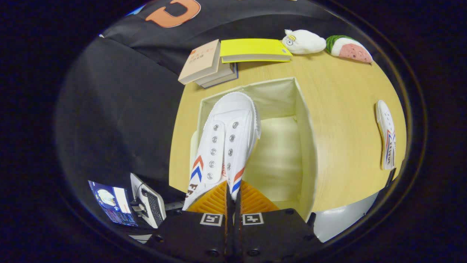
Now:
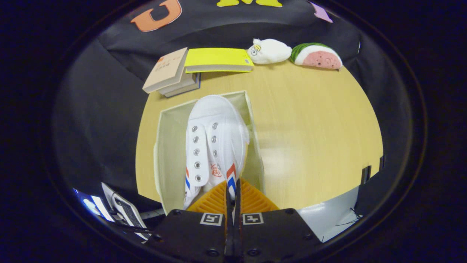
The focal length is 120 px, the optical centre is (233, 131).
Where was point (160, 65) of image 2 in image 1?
[193, 57]
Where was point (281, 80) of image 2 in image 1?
[320, 71]
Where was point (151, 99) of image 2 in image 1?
[188, 90]
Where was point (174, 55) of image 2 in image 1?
[207, 47]
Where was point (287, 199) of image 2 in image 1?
[324, 197]
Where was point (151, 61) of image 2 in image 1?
[181, 55]
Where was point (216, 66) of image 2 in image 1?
[254, 55]
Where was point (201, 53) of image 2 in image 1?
[236, 44]
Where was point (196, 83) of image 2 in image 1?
[234, 73]
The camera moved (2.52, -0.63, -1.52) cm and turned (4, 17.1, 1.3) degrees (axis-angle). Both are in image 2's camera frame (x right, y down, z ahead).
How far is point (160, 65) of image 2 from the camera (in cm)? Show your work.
Match in image 1: (193, 57)
Lens distortion: too large to triangulate
Depth by eye ≈ 37.4 cm
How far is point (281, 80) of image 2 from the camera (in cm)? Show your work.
Match in image 1: (320, 71)
Lens distortion: too large to triangulate
Depth by eye ≈ 40.0 cm
